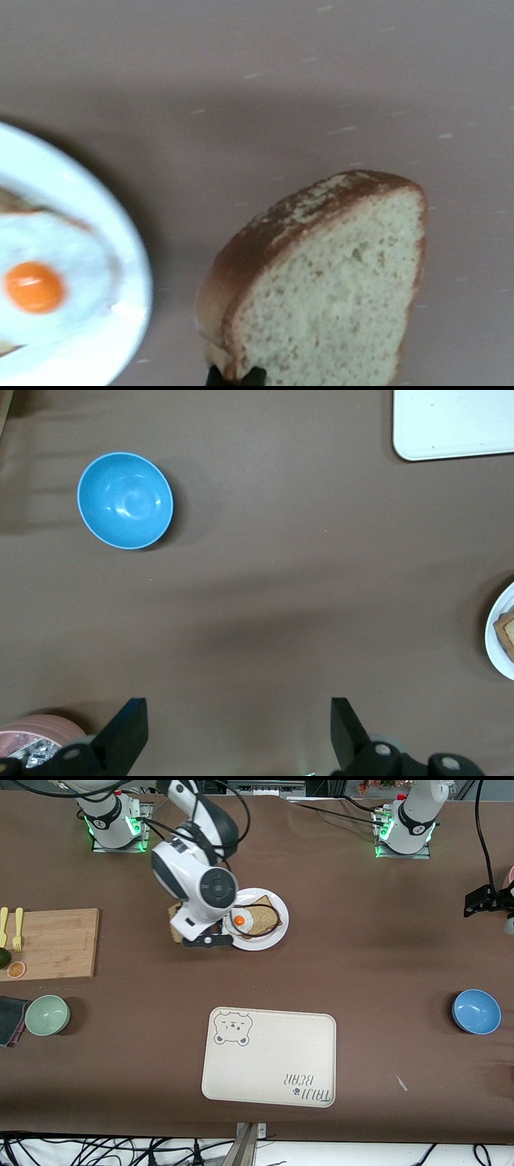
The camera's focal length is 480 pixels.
From where the picture was taken, the plate located at column 112, row 358 is about 31 cm away.
Pixel column 513, row 323 is farther from the camera than pixel column 478, row 121 by 10 cm.
The z-distance from the camera to pixel column 351, row 263 is 17 cm.
From where the picture was taken, pixel column 496, row 235 is about 38 cm away.
Pixel column 77, row 5 appears at a camera distance of 26 cm.
In camera coordinates, the slice located at column 329, row 308 has a depth of 17 cm.
In the depth comparison of pixel column 326, row 361 and pixel column 212, row 269, the closer one is pixel column 212, row 269.
The plate located at column 112, row 358 and the slice located at column 329, row 308 are 20 cm apart.
